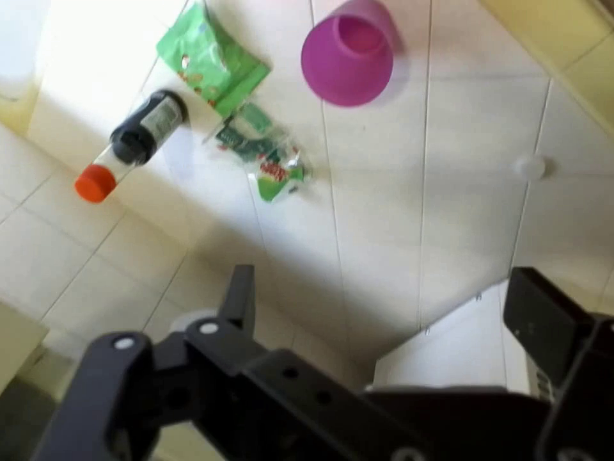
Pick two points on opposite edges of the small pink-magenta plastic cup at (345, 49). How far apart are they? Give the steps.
Physical size ≈ 7.4 cm
Endpoints: (304, 41), (392, 60)
Apparent size = √((392 − 304)² + (60 − 41)²) = 90 px
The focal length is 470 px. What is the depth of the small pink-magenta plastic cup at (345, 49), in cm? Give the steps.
Distance = focal length × physical size ÷ apparent size = 470 × 7.4 ÷ 90 = 38.6 cm
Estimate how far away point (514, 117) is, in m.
0.457
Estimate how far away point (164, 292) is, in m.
0.668
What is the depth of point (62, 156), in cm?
65.8
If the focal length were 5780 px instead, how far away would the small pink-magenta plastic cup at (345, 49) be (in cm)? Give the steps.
Distance = focal length × physical size ÷ apparent size = 5780 × 7.4 ÷ 90 = 475.2 cm
